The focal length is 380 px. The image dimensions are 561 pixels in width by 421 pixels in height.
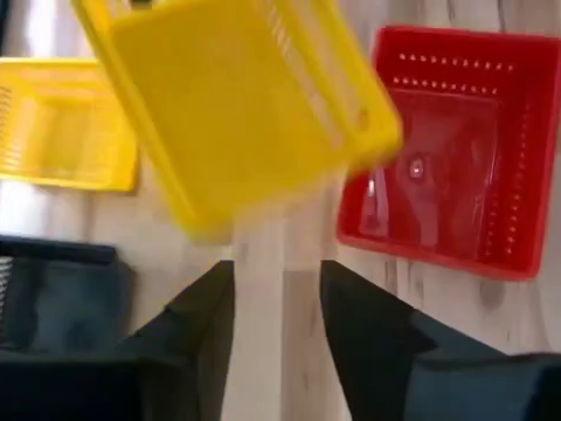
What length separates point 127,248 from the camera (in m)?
0.332

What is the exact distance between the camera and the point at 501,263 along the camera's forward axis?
266mm

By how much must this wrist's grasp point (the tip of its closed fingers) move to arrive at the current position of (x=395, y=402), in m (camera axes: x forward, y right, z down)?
(-0.045, 0.019, 0.012)

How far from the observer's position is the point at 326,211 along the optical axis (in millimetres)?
316

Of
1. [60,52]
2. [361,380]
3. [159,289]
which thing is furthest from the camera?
[60,52]

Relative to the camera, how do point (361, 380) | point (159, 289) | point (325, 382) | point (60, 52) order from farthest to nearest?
point (60, 52) > point (159, 289) > point (325, 382) > point (361, 380)

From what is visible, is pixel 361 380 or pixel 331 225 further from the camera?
pixel 331 225

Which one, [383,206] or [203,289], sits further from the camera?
[383,206]

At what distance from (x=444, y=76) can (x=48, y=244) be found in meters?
0.333

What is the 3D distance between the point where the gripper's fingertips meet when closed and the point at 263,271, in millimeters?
206

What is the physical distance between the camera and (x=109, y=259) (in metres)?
0.301

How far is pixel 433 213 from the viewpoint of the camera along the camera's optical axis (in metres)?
0.303

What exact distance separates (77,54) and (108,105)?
0.254ft

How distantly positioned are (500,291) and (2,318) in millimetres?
420

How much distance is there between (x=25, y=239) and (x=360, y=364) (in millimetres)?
307

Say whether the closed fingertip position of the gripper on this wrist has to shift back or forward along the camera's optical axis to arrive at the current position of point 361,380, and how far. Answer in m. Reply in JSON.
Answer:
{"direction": "back", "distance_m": 0.034}

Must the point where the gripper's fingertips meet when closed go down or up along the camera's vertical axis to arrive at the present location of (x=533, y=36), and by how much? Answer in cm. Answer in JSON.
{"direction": "up", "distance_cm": 12.6}

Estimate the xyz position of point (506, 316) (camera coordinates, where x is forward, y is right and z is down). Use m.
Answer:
(0.286, 0.163, 0.077)

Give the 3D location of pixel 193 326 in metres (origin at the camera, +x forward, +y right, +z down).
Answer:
(0.065, -0.015, 0.020)

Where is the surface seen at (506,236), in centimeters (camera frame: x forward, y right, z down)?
(26.8, 15.2, 1.8)

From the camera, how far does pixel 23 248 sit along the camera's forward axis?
0.304 meters

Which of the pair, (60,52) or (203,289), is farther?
(60,52)

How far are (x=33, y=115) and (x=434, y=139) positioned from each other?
1.232 feet

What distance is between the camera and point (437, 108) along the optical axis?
317 millimetres

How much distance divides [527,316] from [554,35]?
220mm

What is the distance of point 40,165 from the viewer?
14.07 inches

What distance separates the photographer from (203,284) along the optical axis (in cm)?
8.4
